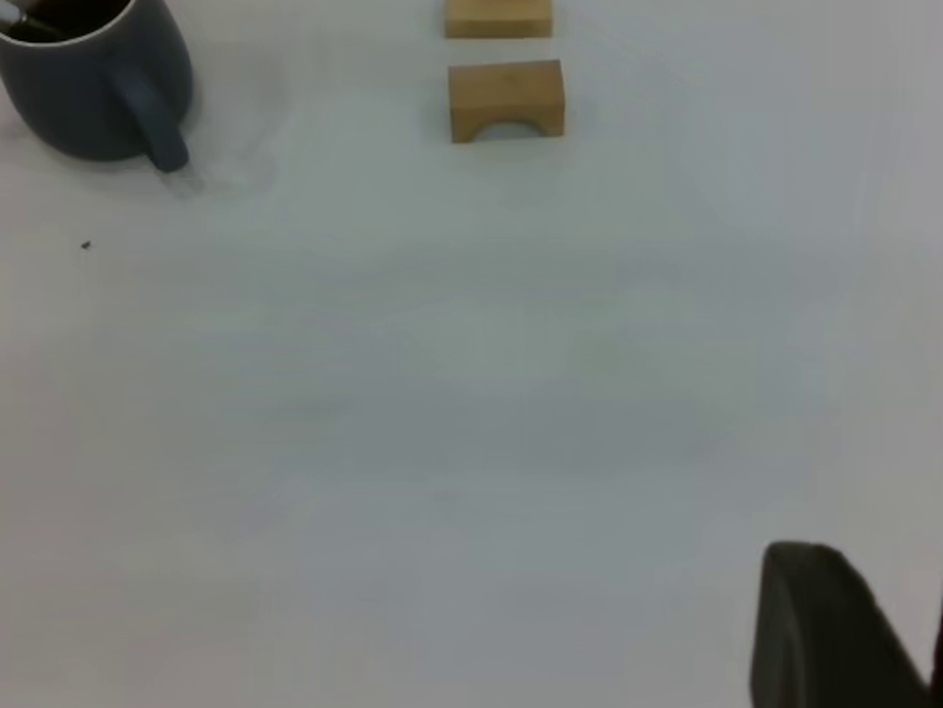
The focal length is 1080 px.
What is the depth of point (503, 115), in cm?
58.4
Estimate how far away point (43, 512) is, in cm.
49.3
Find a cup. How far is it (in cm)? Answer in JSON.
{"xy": [86, 56], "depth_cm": 53.3}
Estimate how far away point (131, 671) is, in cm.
45.9
